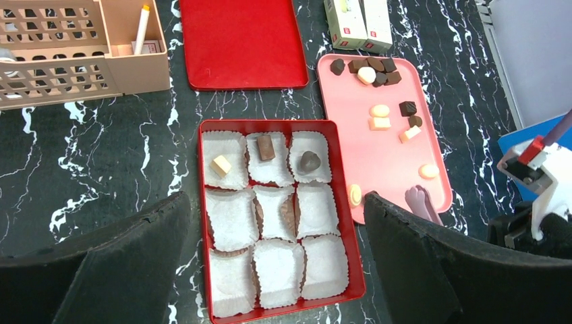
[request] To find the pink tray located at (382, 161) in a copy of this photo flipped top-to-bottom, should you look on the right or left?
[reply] Right
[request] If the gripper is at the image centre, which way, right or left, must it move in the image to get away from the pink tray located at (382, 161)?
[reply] Left
